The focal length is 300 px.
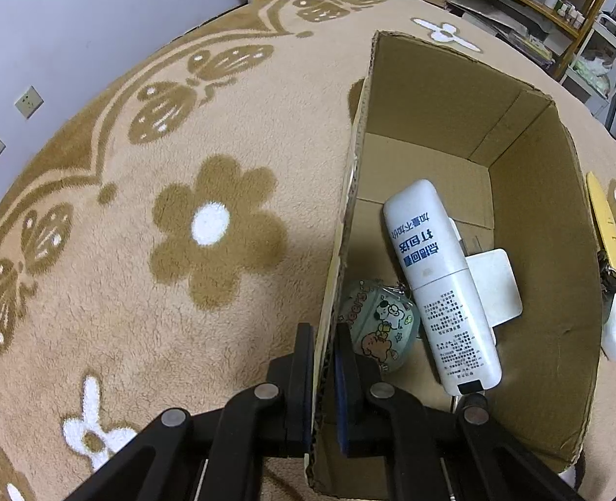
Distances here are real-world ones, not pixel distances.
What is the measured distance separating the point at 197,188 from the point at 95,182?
12.7cm

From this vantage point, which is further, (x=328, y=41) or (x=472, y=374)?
(x=328, y=41)

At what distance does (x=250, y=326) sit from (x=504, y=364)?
18.8cm

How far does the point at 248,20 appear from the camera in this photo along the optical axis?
1.153ft

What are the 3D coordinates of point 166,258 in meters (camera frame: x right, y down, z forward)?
(-0.110, 0.006, 0.216)

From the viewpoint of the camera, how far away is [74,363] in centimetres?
18.3

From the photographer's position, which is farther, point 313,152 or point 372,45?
point 313,152

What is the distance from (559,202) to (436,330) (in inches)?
4.77

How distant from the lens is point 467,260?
18.0 cm

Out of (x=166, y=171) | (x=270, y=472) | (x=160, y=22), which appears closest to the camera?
(x=270, y=472)

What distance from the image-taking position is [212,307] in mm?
204

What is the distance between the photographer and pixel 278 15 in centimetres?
35.3

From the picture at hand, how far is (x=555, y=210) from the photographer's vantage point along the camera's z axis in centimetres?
15.0

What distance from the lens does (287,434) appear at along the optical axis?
0.066 metres

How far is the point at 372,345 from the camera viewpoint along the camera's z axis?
6.71 inches

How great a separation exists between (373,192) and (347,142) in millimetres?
56

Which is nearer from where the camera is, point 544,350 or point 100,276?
point 544,350

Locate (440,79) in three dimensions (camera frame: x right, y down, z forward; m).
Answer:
(0.091, -0.121, 0.172)

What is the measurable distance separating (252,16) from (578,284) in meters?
0.513

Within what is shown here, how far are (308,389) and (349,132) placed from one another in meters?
0.230

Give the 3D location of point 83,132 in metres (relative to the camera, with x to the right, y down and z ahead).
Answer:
(-0.283, -0.148, 0.278)

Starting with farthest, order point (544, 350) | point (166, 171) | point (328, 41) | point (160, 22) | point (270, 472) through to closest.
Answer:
1. point (160, 22)
2. point (328, 41)
3. point (166, 171)
4. point (270, 472)
5. point (544, 350)

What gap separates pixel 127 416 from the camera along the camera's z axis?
0.173 meters
